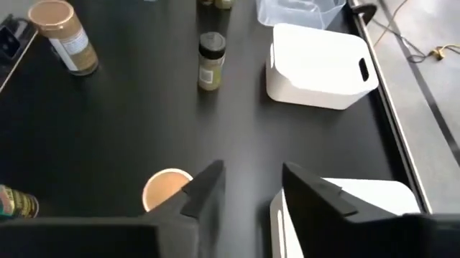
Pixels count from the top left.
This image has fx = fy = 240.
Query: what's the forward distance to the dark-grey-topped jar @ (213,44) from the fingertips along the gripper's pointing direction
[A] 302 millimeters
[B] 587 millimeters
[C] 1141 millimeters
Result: A
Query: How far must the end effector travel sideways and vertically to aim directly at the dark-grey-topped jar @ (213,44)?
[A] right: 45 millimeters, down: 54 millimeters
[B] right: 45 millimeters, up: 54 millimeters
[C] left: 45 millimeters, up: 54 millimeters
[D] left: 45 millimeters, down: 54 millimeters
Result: C
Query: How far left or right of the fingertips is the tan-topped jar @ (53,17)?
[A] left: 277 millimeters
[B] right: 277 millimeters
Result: A
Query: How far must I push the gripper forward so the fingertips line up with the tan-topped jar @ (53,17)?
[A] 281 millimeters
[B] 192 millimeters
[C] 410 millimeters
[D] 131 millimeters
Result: A
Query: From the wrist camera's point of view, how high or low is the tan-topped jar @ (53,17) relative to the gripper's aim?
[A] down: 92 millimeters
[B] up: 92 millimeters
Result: B
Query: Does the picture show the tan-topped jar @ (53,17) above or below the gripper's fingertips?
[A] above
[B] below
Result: A
